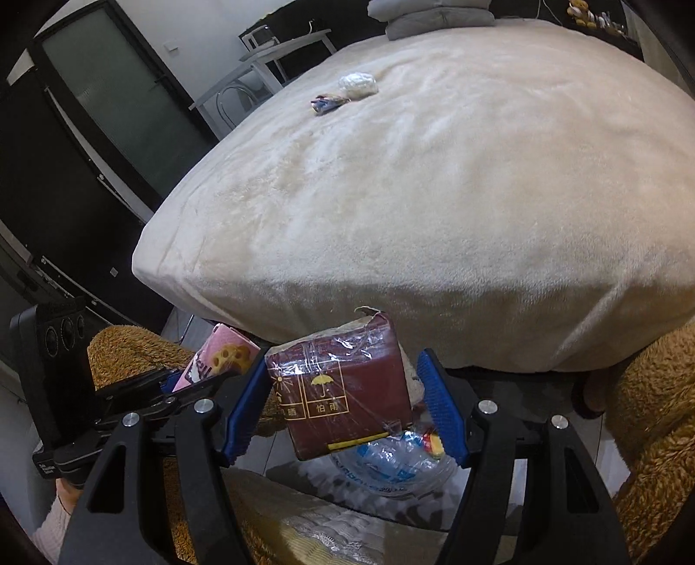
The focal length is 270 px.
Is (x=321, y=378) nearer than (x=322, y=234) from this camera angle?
Yes

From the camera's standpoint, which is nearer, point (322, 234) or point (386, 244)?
point (386, 244)

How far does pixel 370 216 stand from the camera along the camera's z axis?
20.3 centimetres

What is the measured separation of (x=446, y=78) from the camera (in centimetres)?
26.6

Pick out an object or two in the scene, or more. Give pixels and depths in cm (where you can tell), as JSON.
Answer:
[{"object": "maroon film-wrapped packet", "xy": [343, 391]}, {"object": "small colourful wrapper", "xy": [327, 101], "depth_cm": 33.7}, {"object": "bed", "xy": [435, 196], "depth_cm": 17.9}, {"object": "crumpled white wad", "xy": [358, 84], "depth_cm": 31.0}]

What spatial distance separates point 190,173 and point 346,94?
1.418 ft

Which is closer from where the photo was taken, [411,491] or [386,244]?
[386,244]

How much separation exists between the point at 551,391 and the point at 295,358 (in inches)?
22.25

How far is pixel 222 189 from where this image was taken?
1.060 ft

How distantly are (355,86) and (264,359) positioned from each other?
392 mm

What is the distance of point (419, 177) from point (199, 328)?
114.7cm

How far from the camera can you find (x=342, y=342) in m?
0.11

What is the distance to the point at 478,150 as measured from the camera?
17.2 cm

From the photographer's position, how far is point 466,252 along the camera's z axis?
6.29 inches

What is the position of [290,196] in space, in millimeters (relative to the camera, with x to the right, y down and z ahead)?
(-55, -94, 259)

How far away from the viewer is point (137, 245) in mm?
457

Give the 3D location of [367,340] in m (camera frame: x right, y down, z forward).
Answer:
(0.009, 0.021, 0.107)

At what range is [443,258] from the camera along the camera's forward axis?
0.17 meters
